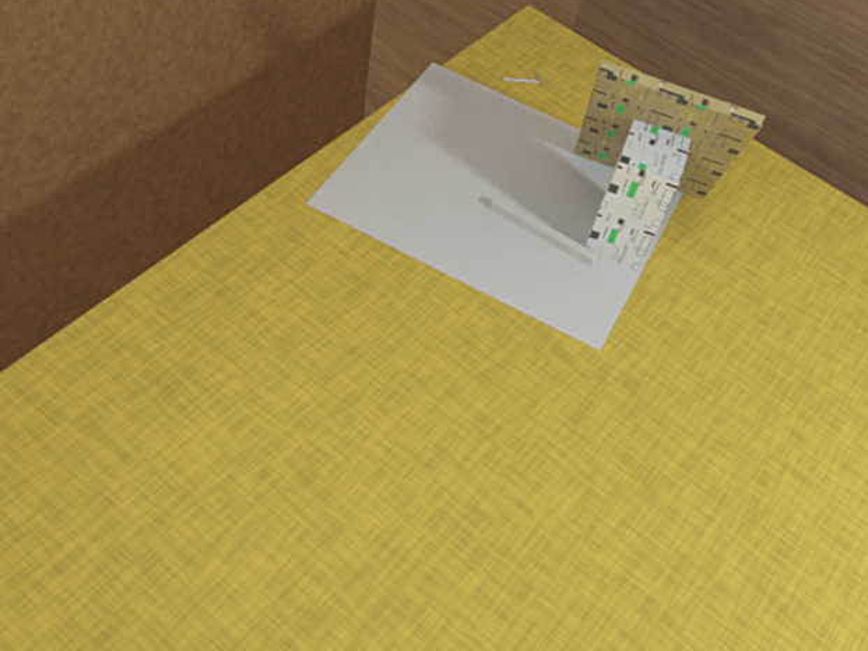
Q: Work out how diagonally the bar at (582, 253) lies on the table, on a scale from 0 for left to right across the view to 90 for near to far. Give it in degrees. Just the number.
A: 33
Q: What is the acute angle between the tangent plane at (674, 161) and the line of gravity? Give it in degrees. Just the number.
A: 90
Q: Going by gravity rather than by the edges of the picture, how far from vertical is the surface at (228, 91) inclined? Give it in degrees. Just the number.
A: 0
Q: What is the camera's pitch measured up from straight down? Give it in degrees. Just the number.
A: 37
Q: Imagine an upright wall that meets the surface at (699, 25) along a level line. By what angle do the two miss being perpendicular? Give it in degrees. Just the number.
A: 90
